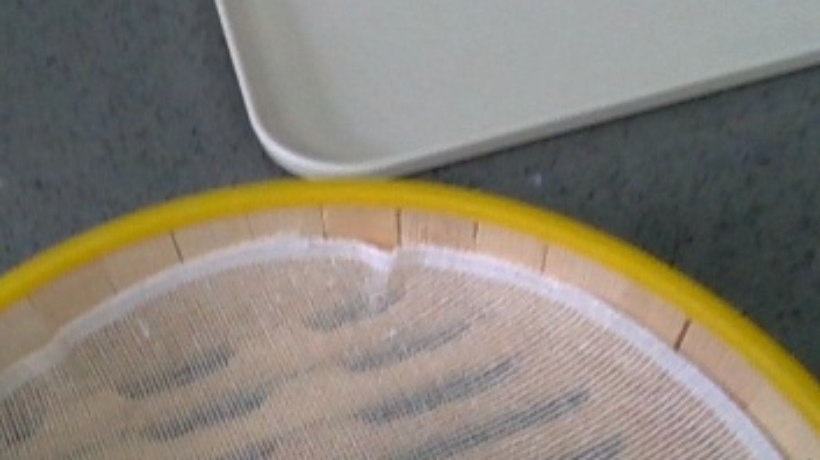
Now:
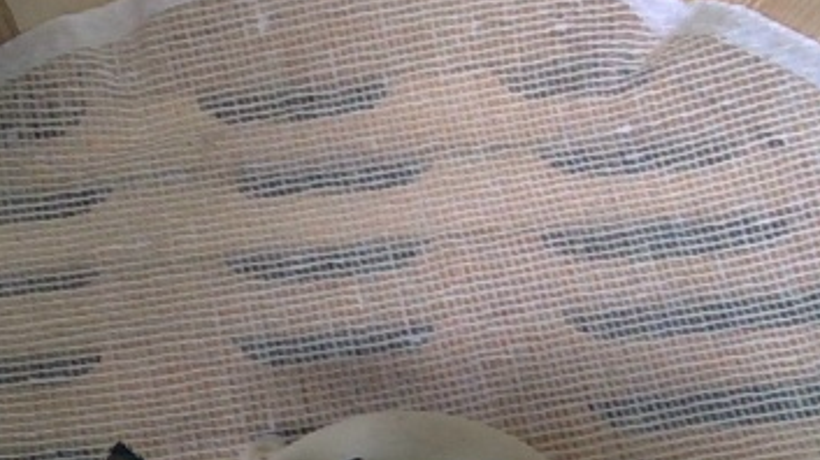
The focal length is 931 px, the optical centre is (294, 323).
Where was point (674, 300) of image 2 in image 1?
[449, 432]
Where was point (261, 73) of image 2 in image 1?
[153, 361]
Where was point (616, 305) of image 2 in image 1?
[411, 445]
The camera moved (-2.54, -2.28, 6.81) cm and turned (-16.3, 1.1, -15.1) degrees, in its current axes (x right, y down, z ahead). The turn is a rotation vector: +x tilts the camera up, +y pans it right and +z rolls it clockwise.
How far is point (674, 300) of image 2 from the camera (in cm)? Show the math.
Same point in image 1: (449, 432)
Lens distortion: small
Without the rotation = (449, 432) rotated by (16.3, -1.1, 15.1) degrees = (432, 203)
Disparity in x = 432 - 674 = -242 px
Pixels from centre = 432 - 294 = 138 px
Depth = (focal length × move right - pixels from centre × move ahead) / disparity = (931 × (-2.54) - 138 × 6.81) / (-242) = (-2364.74 - 939.78) / (-242) = -3304.52 / (-242) = 13.7 cm
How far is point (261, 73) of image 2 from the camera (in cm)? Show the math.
Same point in image 1: (153, 361)
Lens distortion: small
Without the rotation = (153, 361) rotated by (16.3, -1.1, 15.1) degrees = (160, 52)
Disparity in x = 160 - 261 = -101 px
Pixels from centre = 160 - 294 = -134 px
Depth = (focal length × move right - pixels from centre × move ahead) / disparity = (931 × (-2.54) - (-134) × 6.81) / (-101) = (-2364.74 - (-912.54)) / (-101) = -1452.2 / (-101) = 14.4 cm
